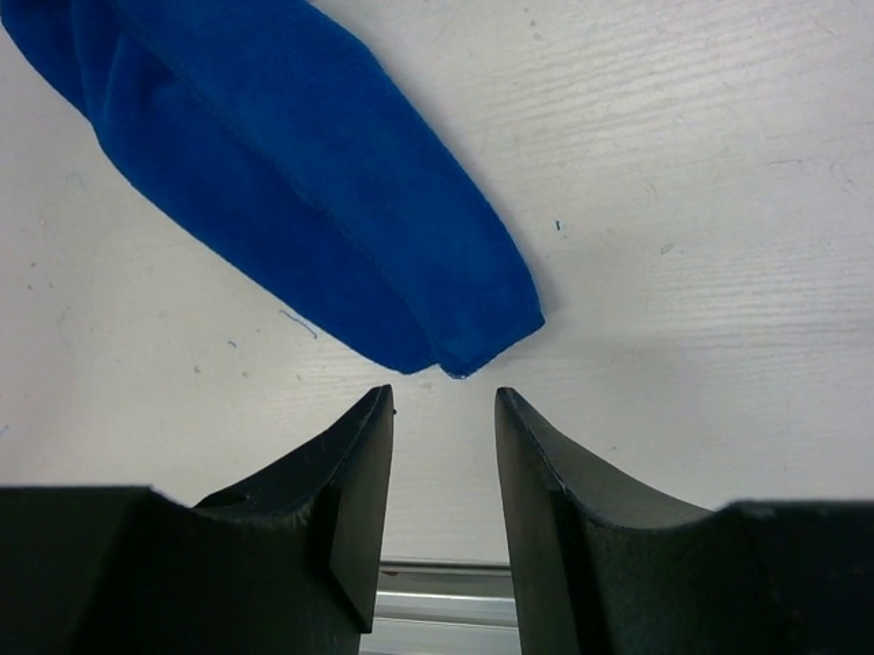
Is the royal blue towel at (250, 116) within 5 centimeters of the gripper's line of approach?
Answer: No.
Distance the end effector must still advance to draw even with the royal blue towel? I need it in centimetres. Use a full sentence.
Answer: Projected onto the approach axis, the distance from the fingertips to the royal blue towel comes to 13.6 centimeters.
